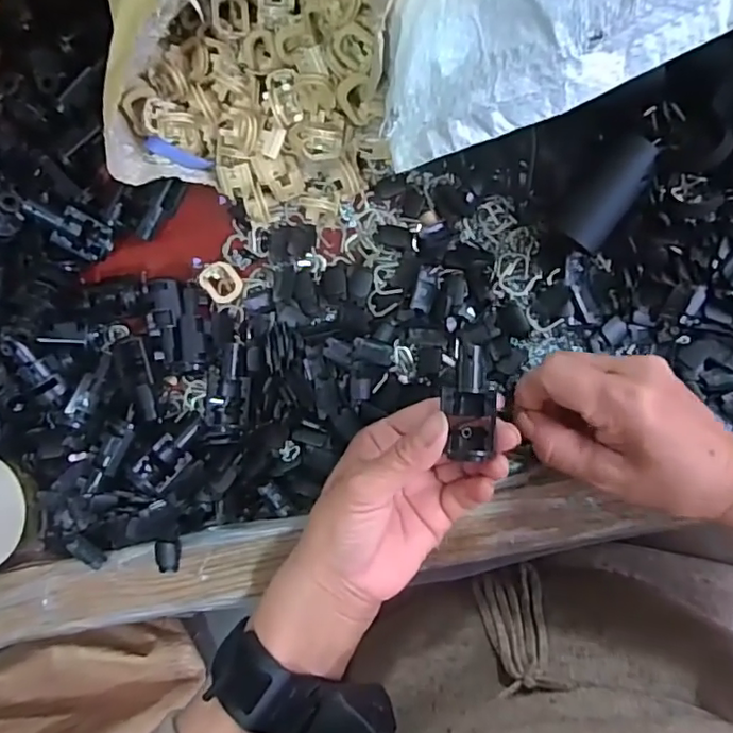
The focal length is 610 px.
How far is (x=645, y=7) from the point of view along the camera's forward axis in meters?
0.259

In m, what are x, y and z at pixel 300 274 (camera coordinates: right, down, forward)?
(-0.041, -0.057, 0.379)

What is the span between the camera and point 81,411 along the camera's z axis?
1.190 ft

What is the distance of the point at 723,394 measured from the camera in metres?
0.351

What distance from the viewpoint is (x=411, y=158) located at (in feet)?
1.074

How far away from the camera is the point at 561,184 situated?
1.141ft

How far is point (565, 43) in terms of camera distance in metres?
0.268

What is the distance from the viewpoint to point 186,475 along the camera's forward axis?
369 mm

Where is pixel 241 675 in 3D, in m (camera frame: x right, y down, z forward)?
(-0.060, 0.149, 0.293)

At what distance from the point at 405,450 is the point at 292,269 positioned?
156 mm

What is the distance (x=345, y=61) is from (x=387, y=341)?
163 mm

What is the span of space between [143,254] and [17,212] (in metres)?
0.076

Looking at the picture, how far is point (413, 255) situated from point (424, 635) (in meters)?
0.241

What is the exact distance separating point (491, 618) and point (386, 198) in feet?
0.885

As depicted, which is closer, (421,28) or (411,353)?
(421,28)

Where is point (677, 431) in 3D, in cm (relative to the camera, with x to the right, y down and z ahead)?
(13.6, 2.9, 26.5)

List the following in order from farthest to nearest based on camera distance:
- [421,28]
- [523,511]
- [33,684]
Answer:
[33,684], [523,511], [421,28]

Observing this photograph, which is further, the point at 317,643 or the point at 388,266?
the point at 388,266

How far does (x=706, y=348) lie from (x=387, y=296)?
18.7cm

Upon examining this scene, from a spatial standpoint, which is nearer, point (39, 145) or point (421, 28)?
point (421, 28)

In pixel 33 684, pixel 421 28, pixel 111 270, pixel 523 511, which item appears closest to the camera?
pixel 421 28

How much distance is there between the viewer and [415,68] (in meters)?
0.298

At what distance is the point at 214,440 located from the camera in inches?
14.92
